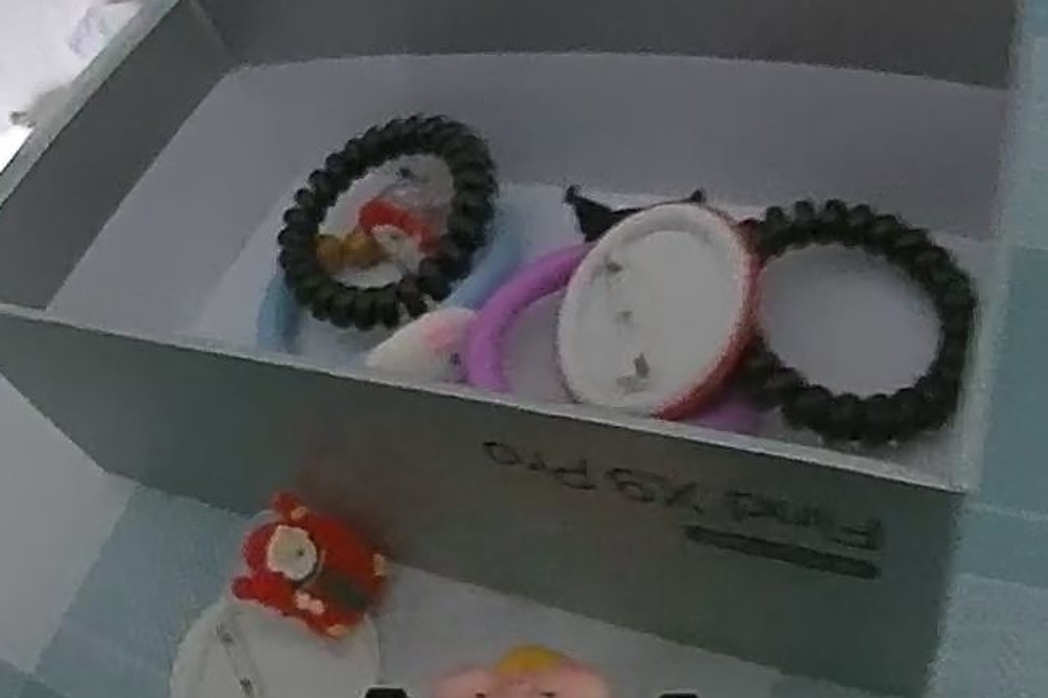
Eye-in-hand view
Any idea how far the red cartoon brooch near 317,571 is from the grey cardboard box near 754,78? 11.6 centimetres.
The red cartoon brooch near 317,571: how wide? 1.8 centimetres.
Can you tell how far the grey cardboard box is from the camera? 16.8 centimetres.
